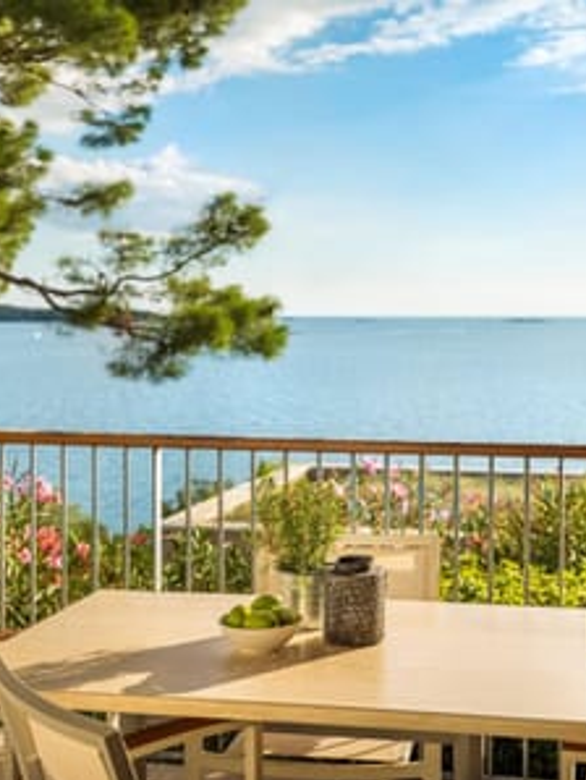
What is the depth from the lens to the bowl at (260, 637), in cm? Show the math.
Opposite edges: (221, 630), (299, 627)
Physical size across the view ≈ 15.2 cm
Size in the image = sqrt((299 - 221)^2 + (630 - 627)^2) = 78 px
Focal length ≈ 1210 px
Distance from the camera = focal length * physical size / size in the image = 1210 * 15.2 / 78 = 235.8 cm
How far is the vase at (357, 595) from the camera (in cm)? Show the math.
Opposite edges: (353, 554), (353, 648)
Physical size across the view ≈ 19.3 cm
Size in the image = 648 - 554 = 94 px
Distance from the camera = focal length * physical size / size in the image = 1210 * 19.3 / 94 = 248.4 cm
